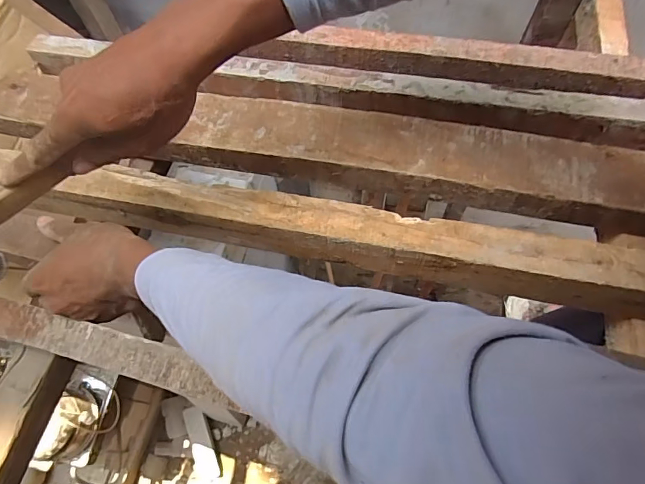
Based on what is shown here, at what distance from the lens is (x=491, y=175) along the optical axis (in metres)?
0.455

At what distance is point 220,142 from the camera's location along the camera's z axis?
498 mm

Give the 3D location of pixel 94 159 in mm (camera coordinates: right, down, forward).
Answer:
(-177, -64, 341)

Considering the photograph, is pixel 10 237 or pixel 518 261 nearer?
pixel 518 261

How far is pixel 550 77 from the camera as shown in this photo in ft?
1.669

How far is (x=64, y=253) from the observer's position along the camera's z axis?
372 millimetres

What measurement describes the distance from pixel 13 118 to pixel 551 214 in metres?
0.627

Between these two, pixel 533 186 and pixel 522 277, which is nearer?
pixel 522 277

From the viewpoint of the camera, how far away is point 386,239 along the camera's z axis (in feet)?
1.368

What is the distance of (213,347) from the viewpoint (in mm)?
247

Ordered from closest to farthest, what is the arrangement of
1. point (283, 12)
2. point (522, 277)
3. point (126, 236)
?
point (283, 12)
point (126, 236)
point (522, 277)

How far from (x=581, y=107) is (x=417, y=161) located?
0.188 m

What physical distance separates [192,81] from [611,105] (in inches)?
17.25

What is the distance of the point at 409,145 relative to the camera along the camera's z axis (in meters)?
0.480

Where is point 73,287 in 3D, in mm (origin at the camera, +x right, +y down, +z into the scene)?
(-215, 40, 379)

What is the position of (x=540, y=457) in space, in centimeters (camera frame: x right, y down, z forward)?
(6.6, 6.5, 13.6)

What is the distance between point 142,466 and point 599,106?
250.9cm

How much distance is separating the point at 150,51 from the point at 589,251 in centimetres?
38.7

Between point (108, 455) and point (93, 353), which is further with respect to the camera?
point (108, 455)

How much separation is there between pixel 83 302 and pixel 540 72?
1.746 feet

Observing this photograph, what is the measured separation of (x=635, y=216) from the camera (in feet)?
1.455

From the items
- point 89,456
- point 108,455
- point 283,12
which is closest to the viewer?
point 283,12

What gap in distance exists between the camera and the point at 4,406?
1.423ft
